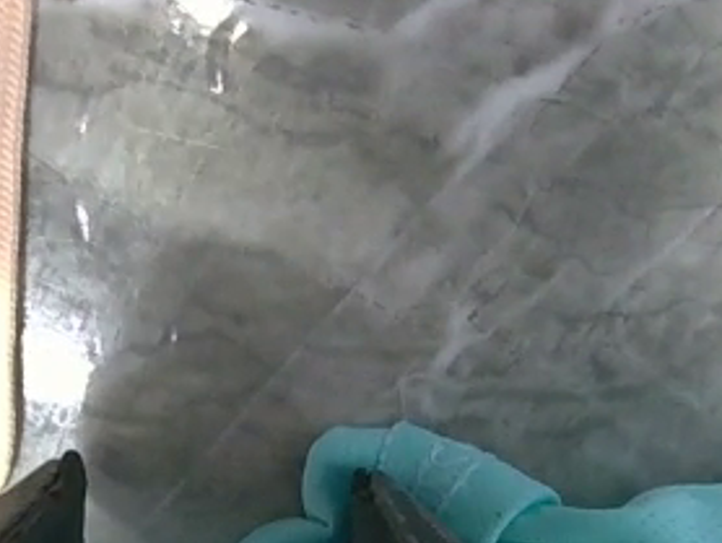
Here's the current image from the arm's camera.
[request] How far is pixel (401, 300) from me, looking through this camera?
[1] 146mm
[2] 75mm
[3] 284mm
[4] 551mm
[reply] [1] 146mm
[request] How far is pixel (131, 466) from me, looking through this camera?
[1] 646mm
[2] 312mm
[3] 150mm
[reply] [3] 150mm
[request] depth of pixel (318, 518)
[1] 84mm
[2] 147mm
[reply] [2] 147mm
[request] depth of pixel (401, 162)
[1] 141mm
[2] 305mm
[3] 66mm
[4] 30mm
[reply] [1] 141mm
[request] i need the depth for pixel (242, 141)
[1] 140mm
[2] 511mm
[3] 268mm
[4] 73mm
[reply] [1] 140mm
